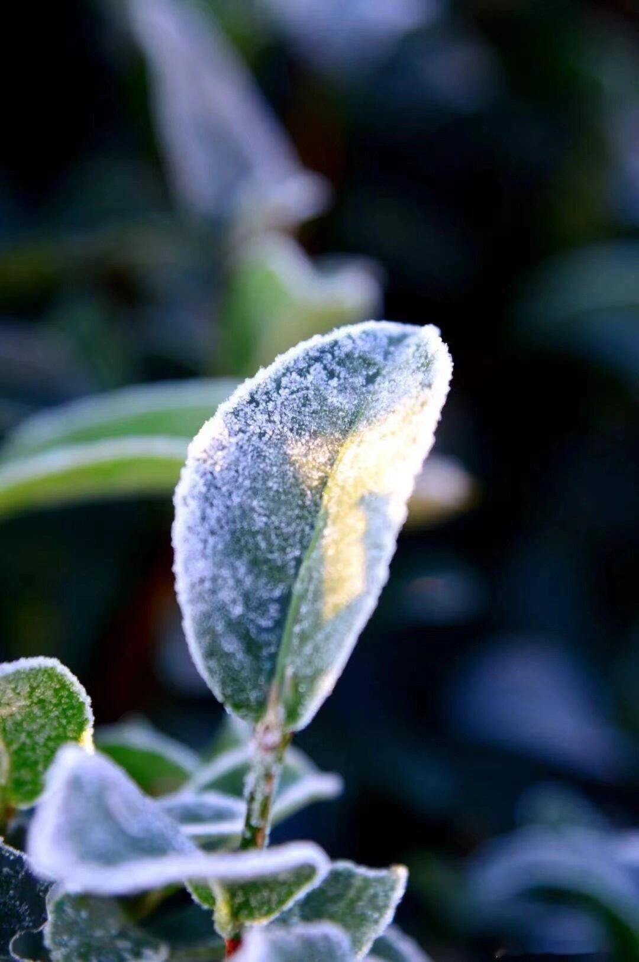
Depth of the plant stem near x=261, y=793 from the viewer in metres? It's roughly 0.179 m from the lens.
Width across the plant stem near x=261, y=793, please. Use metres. About 0.003 m.
